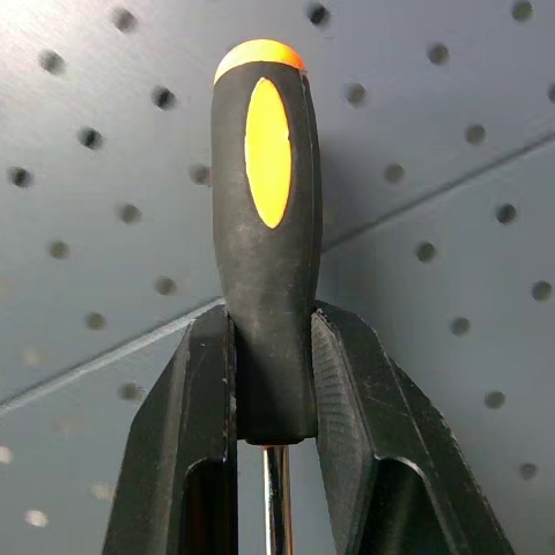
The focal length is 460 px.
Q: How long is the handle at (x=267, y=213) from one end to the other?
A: 8.1 cm.
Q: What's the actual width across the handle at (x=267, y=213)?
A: 2.1 cm.
